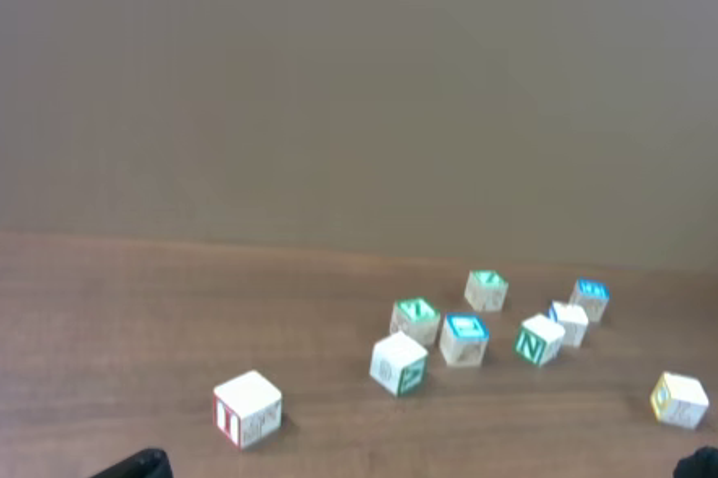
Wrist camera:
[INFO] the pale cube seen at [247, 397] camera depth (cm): 32.4
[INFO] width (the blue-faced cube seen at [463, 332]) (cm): 4.0
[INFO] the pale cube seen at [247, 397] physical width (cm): 4.5
